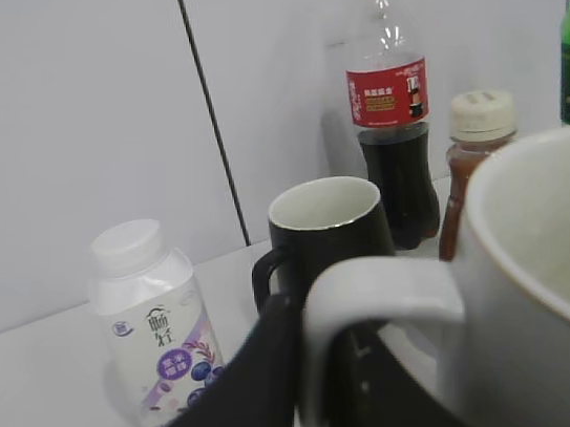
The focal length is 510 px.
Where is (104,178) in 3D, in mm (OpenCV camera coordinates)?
(-153, -30, 444)

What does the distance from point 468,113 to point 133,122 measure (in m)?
0.287

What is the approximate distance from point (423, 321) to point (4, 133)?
1.335ft

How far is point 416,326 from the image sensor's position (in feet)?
0.302

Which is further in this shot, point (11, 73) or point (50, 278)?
point (50, 278)

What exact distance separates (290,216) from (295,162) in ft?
0.430

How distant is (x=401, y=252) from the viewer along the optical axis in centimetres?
44.1

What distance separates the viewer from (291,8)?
44.4 cm

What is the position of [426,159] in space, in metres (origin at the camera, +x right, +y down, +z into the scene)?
(0.117, -0.044, 0.424)

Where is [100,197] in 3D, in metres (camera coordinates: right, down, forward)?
(-0.158, -0.014, 0.449)

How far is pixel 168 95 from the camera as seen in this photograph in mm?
437

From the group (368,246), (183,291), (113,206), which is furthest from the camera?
(113,206)

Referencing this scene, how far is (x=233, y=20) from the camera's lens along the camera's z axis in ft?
1.417

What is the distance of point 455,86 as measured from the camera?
52.4cm

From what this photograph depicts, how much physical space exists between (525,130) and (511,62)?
0.269 ft

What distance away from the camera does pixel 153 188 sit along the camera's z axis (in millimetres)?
461

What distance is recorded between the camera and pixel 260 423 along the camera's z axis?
7.1 centimetres

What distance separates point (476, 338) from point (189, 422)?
1.86 inches

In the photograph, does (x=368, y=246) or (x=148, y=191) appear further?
(x=148, y=191)

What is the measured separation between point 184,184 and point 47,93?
0.130m

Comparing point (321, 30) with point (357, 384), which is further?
point (321, 30)

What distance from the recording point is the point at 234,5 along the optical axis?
0.428 metres

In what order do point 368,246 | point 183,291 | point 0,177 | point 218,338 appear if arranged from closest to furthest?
1. point 183,291
2. point 368,246
3. point 218,338
4. point 0,177
